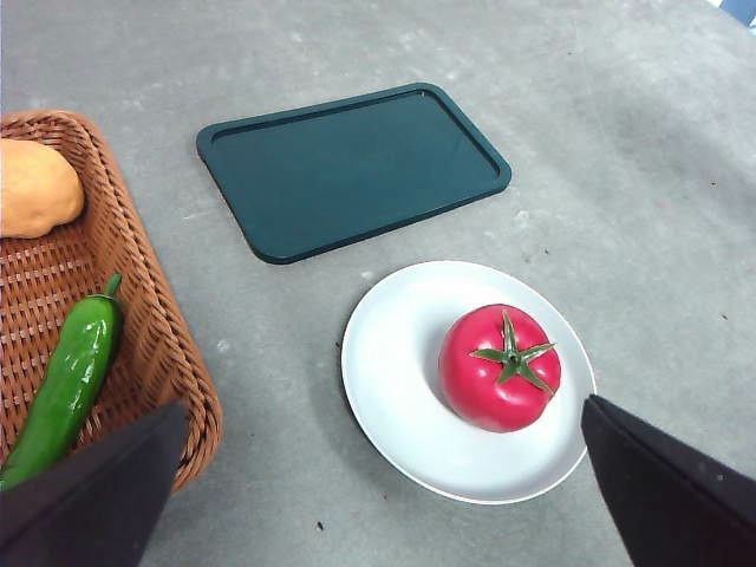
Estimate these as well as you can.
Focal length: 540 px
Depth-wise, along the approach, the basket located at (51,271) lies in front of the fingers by 24.7 cm.
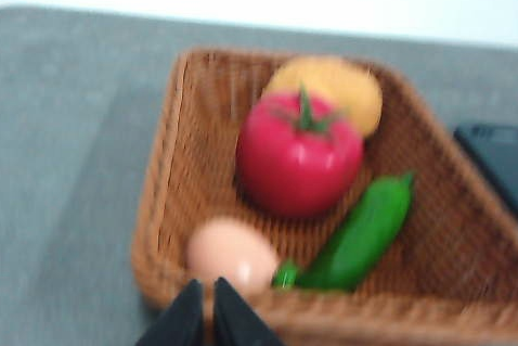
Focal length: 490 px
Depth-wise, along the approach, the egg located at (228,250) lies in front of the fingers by 11.4 cm.
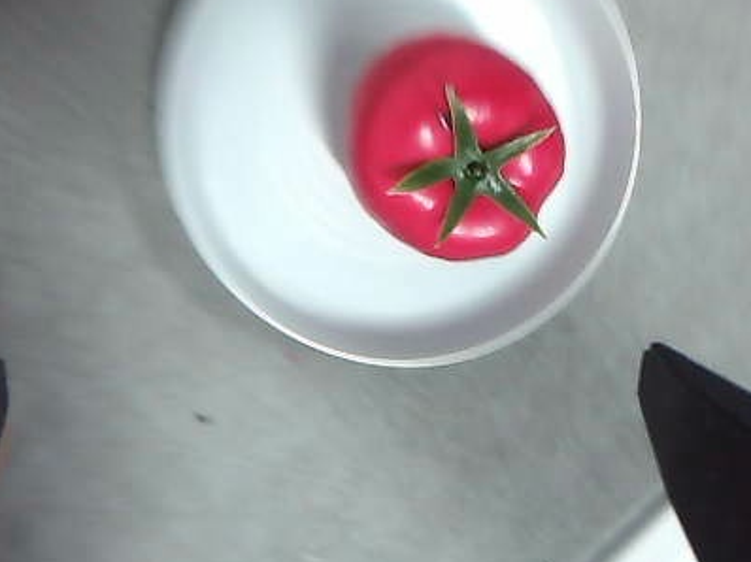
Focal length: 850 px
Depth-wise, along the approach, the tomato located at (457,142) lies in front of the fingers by 16.1 cm.
